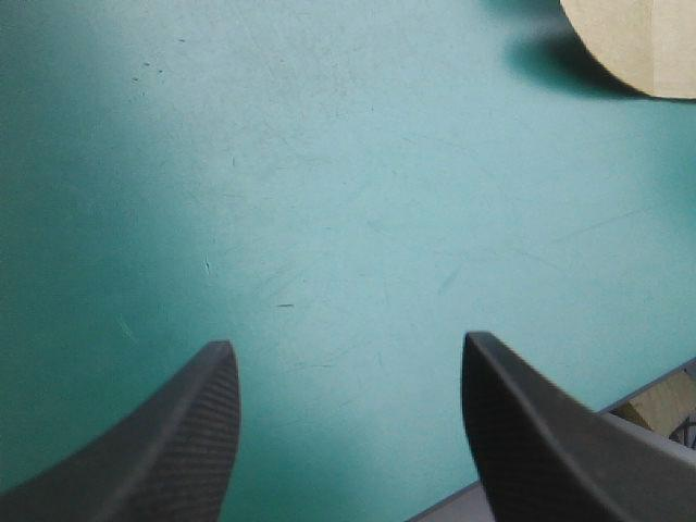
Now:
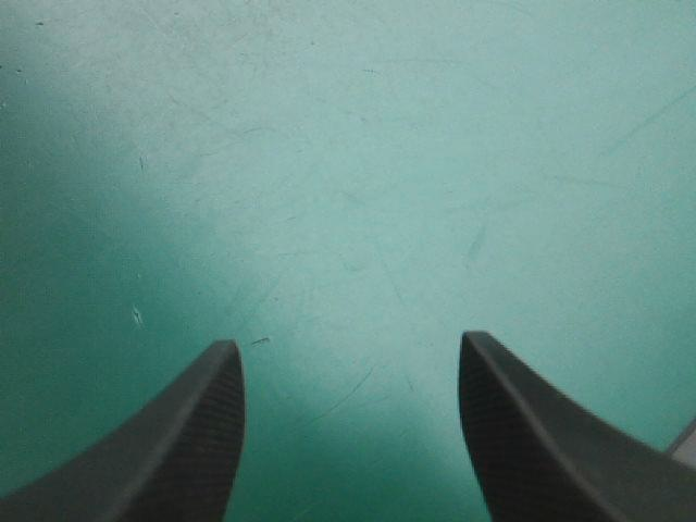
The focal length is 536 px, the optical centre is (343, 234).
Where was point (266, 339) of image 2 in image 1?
[291, 305]
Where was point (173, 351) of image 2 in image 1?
[225, 297]
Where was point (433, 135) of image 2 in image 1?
[439, 197]
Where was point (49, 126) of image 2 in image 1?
[174, 118]
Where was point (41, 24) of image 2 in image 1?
[183, 41]
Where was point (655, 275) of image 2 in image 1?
[563, 333]
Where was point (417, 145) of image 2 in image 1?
[427, 200]
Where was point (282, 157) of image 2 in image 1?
[331, 183]
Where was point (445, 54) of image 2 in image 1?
[462, 142]
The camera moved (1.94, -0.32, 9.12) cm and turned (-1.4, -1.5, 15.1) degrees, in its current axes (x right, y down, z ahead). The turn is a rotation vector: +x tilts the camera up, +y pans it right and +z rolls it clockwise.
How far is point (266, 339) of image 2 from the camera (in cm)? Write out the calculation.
Match in image 1: (291, 305)
Lens distortion: small
Without the rotation = (291, 305) rotated by (1.4, 1.5, -15.1) degrees = (324, 301)
Parallax in x = 324 − 266 = 58 px
Pixels from centre = 324 − 343 = -19 px
Depth = (focal length × move right − pixels from centre × move ahead) / parallax = (536 × 1.94 − (-19) × 9.12) / 58 = (1039.84 − (-173.28)) / 58 = 1213.12 / 58 = 20.9 cm
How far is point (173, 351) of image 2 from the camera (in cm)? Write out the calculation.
Match in image 1: (225, 297)
Lens distortion: small
Without the rotation = (225, 297) rotated by (1.4, 1.5, -15.1) degrees = (258, 310)
Parallax in x = 258 − 173 = 85 px
Pixels from centre = 258 − 343 = -85 px
Depth = (focal length × move right − pixels from centre × move ahead) / parallax = (536 × 1.94 − (-85) × 9.12) / 85 = (1039.84 − (-775.2)) / 85 = 1815.04 / 85 = 21.4 cm
